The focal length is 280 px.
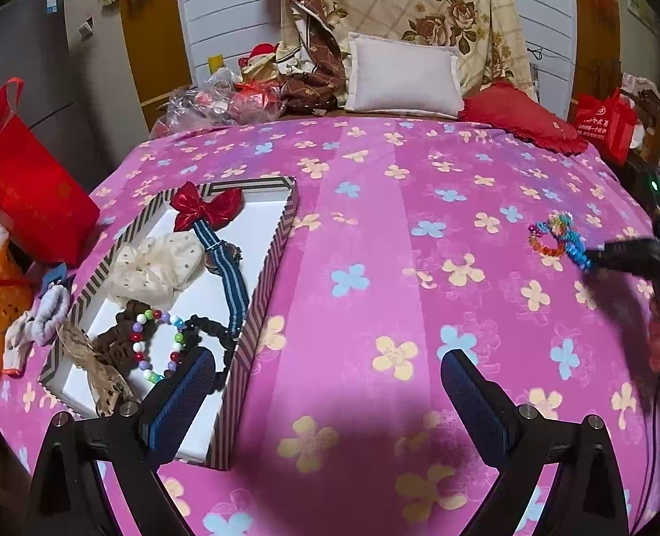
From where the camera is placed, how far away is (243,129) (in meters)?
0.68

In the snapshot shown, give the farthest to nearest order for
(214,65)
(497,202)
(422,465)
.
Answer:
(214,65), (497,202), (422,465)

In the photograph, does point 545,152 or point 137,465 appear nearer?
point 137,465

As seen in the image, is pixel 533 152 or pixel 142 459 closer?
pixel 142 459

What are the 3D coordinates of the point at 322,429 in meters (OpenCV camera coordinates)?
(-0.005, 0.111, 0.171)

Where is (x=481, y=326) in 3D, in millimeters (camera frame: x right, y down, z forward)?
(133, 50, 217)

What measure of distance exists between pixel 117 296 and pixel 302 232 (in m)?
0.23

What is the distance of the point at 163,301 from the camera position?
0.797 feet

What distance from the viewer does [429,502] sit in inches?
4.93

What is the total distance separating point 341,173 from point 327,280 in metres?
0.22

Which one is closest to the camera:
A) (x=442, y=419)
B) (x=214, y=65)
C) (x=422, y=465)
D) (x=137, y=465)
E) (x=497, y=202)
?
(x=137, y=465)

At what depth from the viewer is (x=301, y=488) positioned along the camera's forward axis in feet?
0.46

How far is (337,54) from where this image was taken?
801mm

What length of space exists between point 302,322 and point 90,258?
1.263 ft

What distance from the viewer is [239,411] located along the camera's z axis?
18.1cm

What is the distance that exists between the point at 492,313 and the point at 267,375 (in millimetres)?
203

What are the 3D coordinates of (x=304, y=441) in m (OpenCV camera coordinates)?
(-0.017, 0.118, 0.165)

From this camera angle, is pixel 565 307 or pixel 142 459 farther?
pixel 565 307

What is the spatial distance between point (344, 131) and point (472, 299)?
481 mm

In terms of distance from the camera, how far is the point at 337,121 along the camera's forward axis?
2.100 feet

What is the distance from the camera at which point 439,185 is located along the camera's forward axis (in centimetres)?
38.7

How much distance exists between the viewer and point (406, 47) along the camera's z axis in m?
0.78

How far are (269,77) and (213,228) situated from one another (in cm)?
83.4
